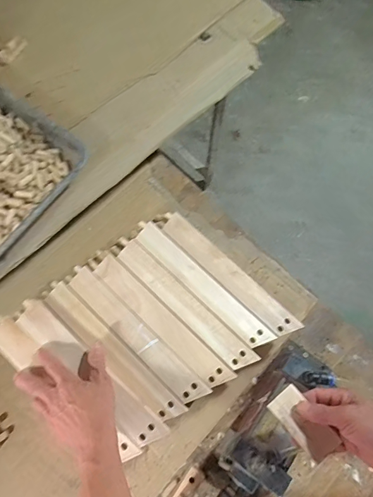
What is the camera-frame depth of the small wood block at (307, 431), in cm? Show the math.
Edges: (285, 387), (343, 451)
Real size across the view: about 11.0 cm
Apparent size = sqrt((343 - 285)^2 + (451 - 387)^2) = 86 px
Focal length: about 380 px
Distance from the camera = focal length * real size / apparent size = 380 * 11.0 / 86 = 48.6 cm
